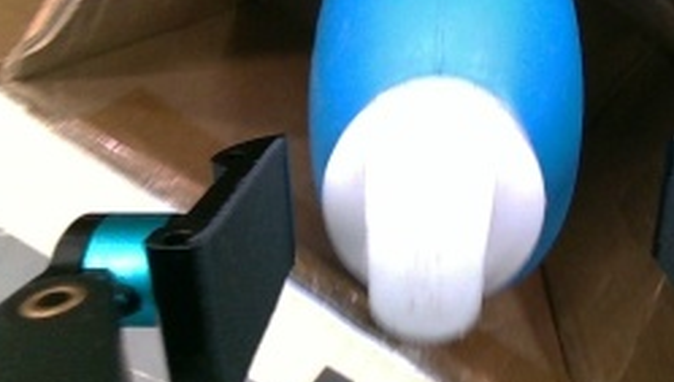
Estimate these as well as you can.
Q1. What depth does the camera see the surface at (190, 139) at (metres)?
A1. 0.145

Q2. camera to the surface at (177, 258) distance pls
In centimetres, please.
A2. 7.1

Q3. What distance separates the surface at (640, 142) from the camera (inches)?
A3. 7.9

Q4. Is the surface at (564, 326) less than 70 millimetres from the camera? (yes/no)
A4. No.

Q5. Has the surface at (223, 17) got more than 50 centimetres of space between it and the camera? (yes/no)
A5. No.

